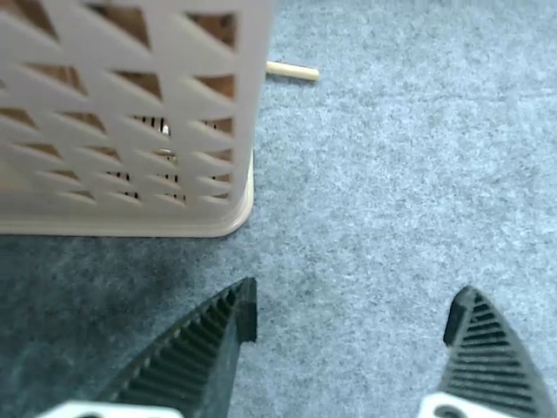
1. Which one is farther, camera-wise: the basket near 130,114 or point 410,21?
point 410,21
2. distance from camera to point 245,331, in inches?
~4.3 in
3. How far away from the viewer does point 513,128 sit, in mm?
~222 mm
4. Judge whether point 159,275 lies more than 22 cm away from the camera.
nope
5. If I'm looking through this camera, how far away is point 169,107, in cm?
~9.0 cm
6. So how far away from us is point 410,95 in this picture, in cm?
~21.9 cm
